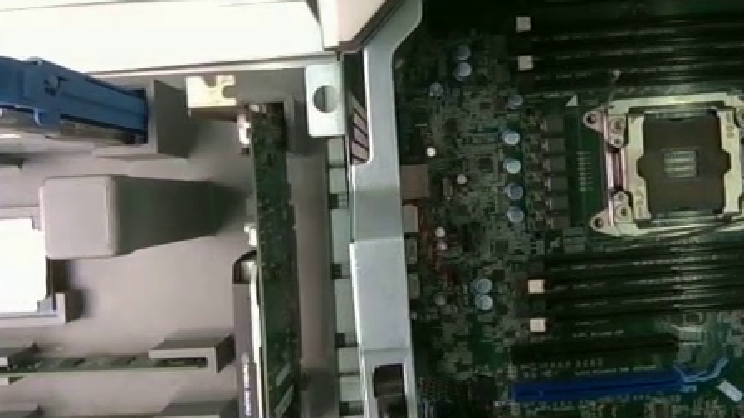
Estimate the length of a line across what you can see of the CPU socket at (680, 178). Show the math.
True size ~ 7.2 cm
Edge pixels: (675, 94), (684, 228)
Apparent size = sqrt((684 - 675)**2 + (228 - 94)**2) = 134 px
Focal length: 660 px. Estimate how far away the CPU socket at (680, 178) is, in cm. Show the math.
Depth = focal length * true size / apparent size = 660 * 7.2 / 134 = 35.5 cm
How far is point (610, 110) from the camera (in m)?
0.349
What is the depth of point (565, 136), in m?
0.351
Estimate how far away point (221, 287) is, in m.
0.360
